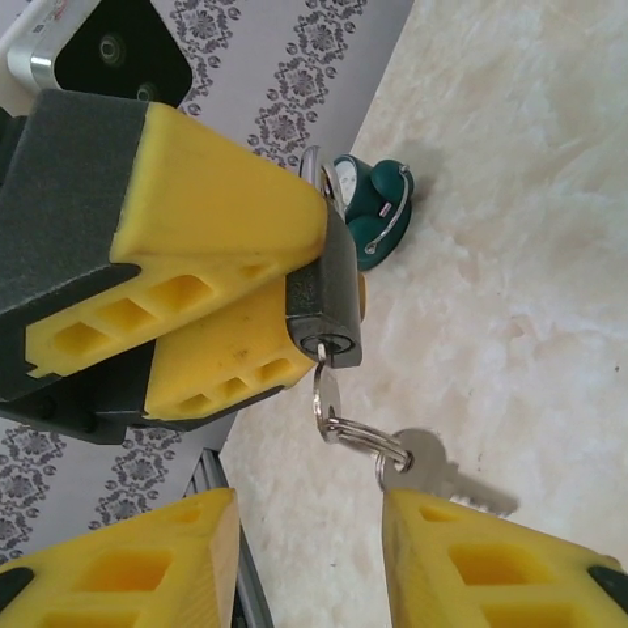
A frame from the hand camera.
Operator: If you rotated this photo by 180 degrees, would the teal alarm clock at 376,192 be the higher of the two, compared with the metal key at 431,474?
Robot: no
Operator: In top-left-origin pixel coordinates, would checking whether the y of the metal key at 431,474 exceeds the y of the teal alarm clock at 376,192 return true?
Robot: yes
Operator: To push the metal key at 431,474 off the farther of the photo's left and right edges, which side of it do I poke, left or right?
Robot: right
